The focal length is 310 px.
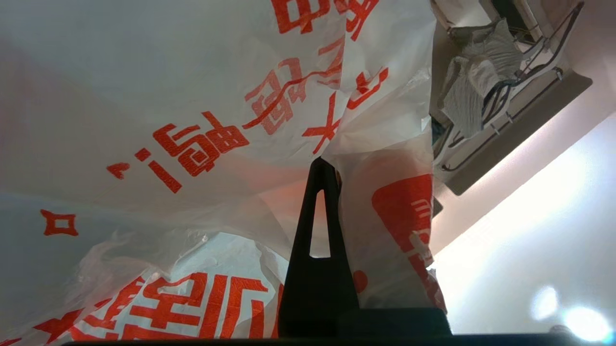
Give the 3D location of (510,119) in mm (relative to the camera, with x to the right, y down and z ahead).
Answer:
(755, -215, 1156)

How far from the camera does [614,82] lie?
45.29 inches

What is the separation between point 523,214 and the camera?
4.428 feet

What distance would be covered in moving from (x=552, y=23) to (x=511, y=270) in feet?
3.26

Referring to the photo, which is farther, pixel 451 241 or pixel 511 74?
pixel 451 241

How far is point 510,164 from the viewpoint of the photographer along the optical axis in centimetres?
126.7

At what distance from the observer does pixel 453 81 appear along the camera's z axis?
3.254 ft

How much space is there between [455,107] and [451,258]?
0.79m

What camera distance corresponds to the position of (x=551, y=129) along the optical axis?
120.4cm

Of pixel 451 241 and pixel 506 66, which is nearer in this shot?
pixel 506 66

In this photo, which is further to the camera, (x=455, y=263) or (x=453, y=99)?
(x=455, y=263)

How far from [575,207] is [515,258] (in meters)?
0.31

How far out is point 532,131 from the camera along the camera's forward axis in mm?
1148

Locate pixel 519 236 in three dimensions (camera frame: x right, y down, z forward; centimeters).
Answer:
(92.8, 26.3, 135.5)

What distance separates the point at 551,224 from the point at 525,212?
0.340 feet

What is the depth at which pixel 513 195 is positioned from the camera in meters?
1.37

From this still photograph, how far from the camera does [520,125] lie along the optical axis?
116.1cm

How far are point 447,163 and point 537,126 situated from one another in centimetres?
33.7

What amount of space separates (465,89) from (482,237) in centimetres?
75.7

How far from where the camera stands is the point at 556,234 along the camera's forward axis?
1.29m

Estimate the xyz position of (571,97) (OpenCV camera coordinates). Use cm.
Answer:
(95.6, -28.8, 112.0)
